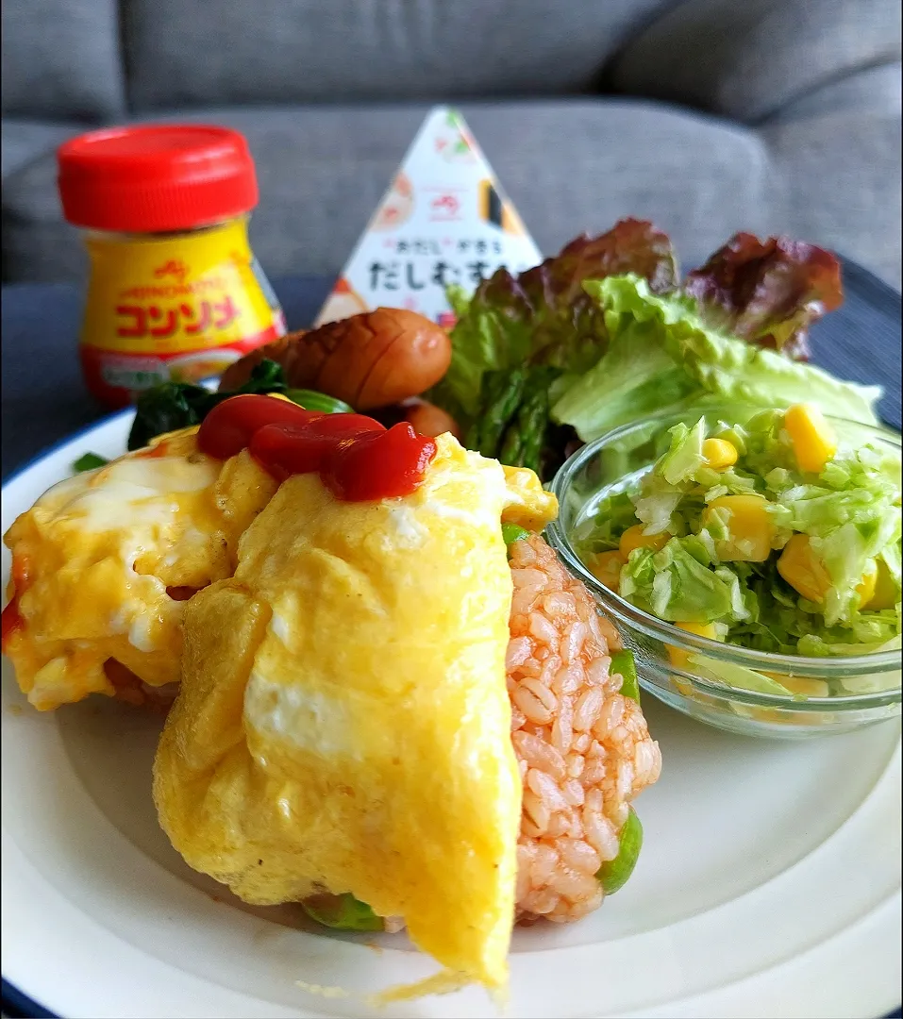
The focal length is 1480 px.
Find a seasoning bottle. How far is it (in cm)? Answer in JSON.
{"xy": [166, 255], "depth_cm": 40.5}
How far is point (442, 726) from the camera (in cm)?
24.6
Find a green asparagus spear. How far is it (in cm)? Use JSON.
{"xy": [533, 428], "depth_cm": 36.8}
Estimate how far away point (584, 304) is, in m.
0.385
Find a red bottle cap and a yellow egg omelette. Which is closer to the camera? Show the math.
Red bottle cap: at (155, 177), depth ≈ 38.8 cm
Yellow egg omelette: at (361, 709), depth ≈ 24.9 cm
Depths: 24.9 < 38.8
Closer to the camera: yellow egg omelette
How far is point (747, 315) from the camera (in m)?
0.385
